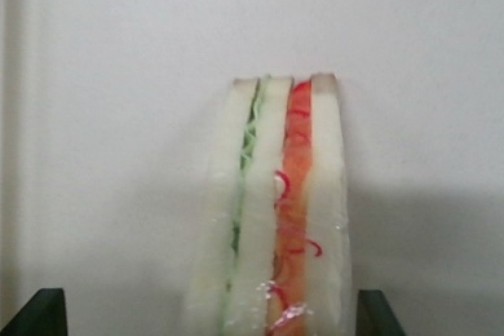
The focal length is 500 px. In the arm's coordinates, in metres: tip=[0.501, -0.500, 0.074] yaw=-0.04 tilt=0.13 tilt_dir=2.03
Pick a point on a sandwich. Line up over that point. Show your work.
Sandwich: pixel (275, 260)
Where the gripper would land: (215, 297)
Error right in the image: about 0.019 m
Error up in the image: about 0.014 m
Image right, in the arm's axes = (cos(yaw), sin(yaw)) = (cos(-0.04), sin(-0.04)) = (0.999, -0.040)
Image up, in the arm's axes = (-sin(yaw), cos(yaw)) = (0.040, 0.999)
Move = error right * image right + error up * image up = 0.019 * (0.999, -0.040) + 0.014 * (0.040, 0.999) = (0.020, 0.013) m
Target = tip + move = (0.501, -0.500) + (0.020, 0.013) = (0.521, -0.487) m
Length of the move = sqrt(0.020^2 + 0.013^2) = 0.024 m
Already lined up (within 0.02 m)? 0.024 >= 0.02, so no
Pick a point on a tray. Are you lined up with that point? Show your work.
Tray: pixel (482, 14)
Where the gripper would land: (215, 297)
Error right in the image: about 0.111 m
Error up in the image: about 0.103 m
Image right, in the arm's axes = (cos(yaw), sin(yaw)) = (cos(-0.04), sin(-0.04)) = (0.999, -0.040)
Image up, in the arm's axes = (-sin(yaw), cos(yaw)) = (0.040, 0.999)
Move = error right * image right + error up * image up = 0.111 * (0.999, -0.040) + 0.103 * (0.040, 0.999) = (0.115, 0.098) m
Target = tip + move = (0.501, -0.500) + (0.115, 0.098) = (0.616, -0.402) m
Length of the move = sqrt(0.115^2 + 0.098^2) = 0.151 m
Lined up (within 0.02 m)? 0.151 >= 0.02, so no
